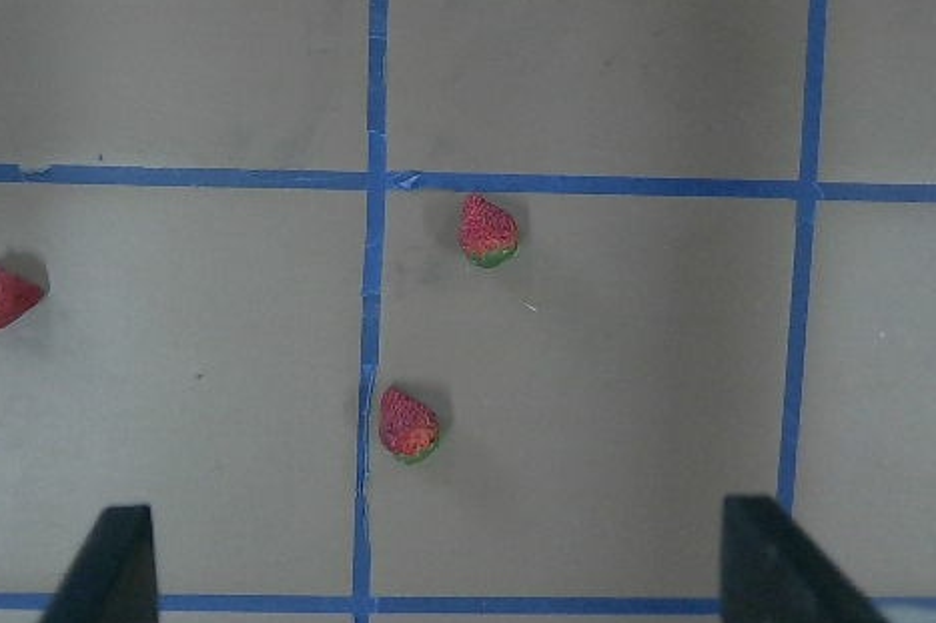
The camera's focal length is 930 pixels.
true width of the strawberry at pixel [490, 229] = 30 mm
